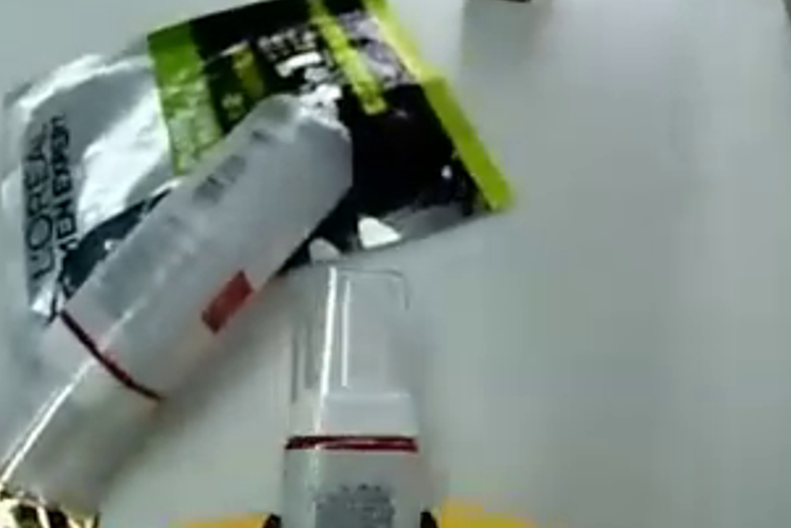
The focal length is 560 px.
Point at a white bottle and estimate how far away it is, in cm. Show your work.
Position in the image: (211, 245)
Opposite edges: (113, 252), (216, 333)
Apparent span = sqrt((216 - 113)^2 + (333 - 252)^2) = 131 px
Real span ≈ 3.1 cm
Distance from the camera = focal length * real span / apparent span = 560 * 3.1 / 131 = 13.3 cm
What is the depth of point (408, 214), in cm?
16.1
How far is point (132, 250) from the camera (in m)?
0.126
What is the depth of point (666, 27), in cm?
20.4
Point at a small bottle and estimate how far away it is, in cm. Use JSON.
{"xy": [353, 495], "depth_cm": 10.3}
